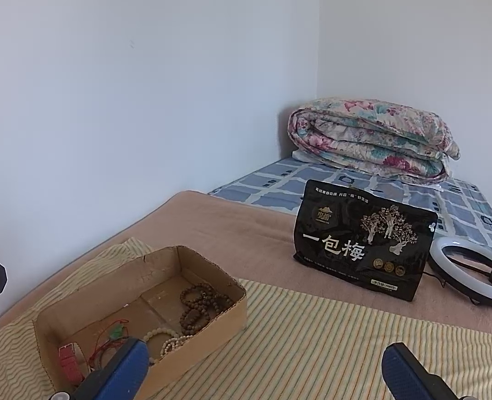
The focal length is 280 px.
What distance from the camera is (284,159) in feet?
4.371

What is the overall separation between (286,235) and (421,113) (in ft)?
2.829

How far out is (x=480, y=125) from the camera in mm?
1143

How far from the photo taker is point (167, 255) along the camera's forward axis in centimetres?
43.2

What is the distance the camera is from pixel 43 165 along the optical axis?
43.9 cm

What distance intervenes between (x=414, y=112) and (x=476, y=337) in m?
0.967

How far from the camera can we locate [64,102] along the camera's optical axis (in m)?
0.450

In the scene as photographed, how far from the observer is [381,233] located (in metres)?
0.420

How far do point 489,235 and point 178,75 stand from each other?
1.055 m

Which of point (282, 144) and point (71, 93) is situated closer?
point (71, 93)

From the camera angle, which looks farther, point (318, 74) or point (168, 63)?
point (318, 74)

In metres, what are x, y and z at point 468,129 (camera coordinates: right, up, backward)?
(1.215, 0.482, -1.194)

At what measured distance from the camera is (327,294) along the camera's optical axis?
1.370 feet

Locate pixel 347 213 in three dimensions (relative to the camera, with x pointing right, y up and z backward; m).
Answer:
(0.171, -0.018, -0.453)

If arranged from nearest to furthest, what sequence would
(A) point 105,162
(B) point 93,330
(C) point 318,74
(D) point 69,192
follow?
1. (B) point 93,330
2. (D) point 69,192
3. (A) point 105,162
4. (C) point 318,74

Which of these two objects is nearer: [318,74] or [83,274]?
[83,274]

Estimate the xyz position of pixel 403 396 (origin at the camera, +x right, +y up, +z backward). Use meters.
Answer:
(0.056, -0.067, -0.070)

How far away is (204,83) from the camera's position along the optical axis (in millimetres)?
792

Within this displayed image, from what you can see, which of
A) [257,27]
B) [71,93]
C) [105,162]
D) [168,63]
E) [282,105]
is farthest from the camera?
[282,105]

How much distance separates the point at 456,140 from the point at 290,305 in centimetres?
150.6

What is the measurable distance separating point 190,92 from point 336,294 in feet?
2.110

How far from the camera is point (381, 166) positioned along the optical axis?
1.112 metres

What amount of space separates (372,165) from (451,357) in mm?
971
